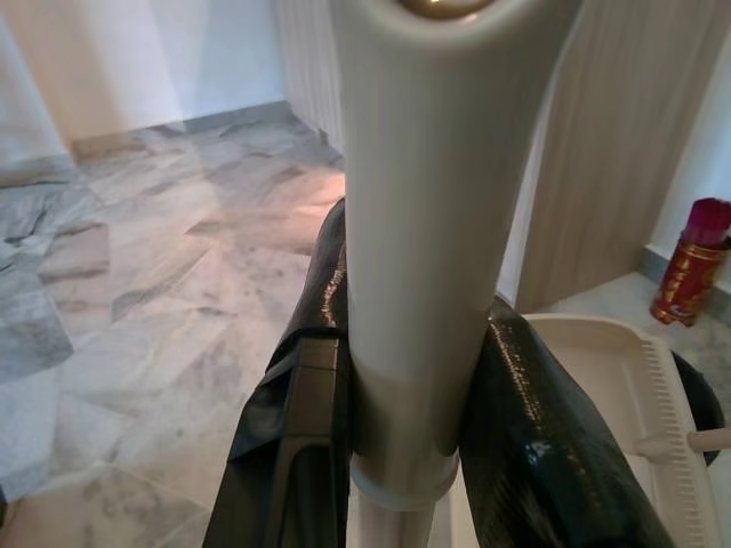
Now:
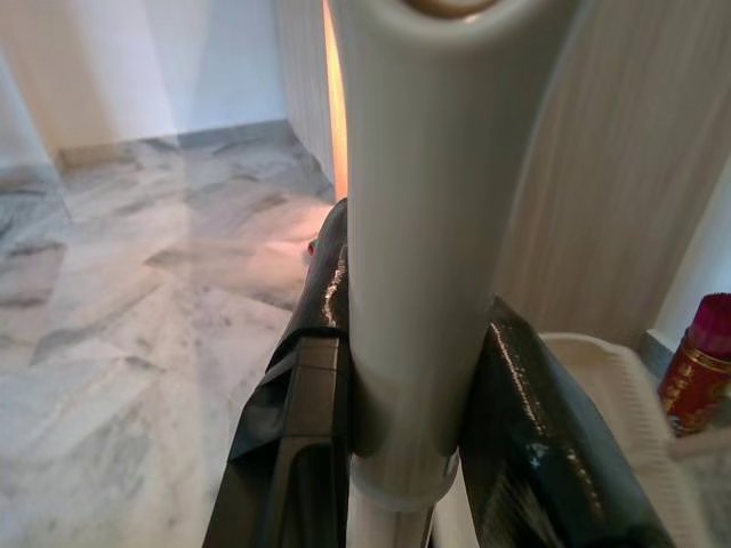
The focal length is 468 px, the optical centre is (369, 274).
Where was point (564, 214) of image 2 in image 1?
[583, 140]
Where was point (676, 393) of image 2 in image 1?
[676, 285]
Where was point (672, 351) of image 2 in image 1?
[667, 257]
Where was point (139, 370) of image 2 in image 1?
[213, 316]
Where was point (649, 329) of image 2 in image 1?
[647, 244]
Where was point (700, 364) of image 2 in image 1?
[695, 256]
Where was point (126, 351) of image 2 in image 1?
[196, 303]
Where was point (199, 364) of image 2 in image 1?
[265, 307]
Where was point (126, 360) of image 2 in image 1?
[198, 310]
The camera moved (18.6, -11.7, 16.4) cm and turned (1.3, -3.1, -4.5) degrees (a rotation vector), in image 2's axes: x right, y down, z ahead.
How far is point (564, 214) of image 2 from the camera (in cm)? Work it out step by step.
Match in image 1: (583, 140)
Lens distortion: small
Corrected for the turn = (583, 140) rotated by (-1.3, 3.1, 4.5) degrees = (623, 166)
Parallax in x = 623 - 564 = 59 px
Pixels from centre = 623 - 369 = 254 px
Depth = (focal length * move right - pixels from centre * move ahead) / parallax = (468 * 18.6 - 254 * 16.4) / 59 = (8704.8 - 4165.6) / 59 = 4539.2 / 59 = 76.9 cm
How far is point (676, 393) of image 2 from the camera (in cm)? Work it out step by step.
Match in image 1: (676, 285)
Lens distortion: small
Corrected for the turn = (676, 285) rotated by (-1.3, 3.1, 4.5) degrees = (712, 322)
Parallax in y = 322 - 393 = -71 px
Pixels from centre = 322 - 274 = 48 px
Depth = (focal length * move down - pixels from centre * move ahead) / parallax = (468 * (-11.7) - 48 * 16.4) / (-71) = (-5475.6 - 787.2) / (-71) = -6262.8 / (-71) = 88.2 cm
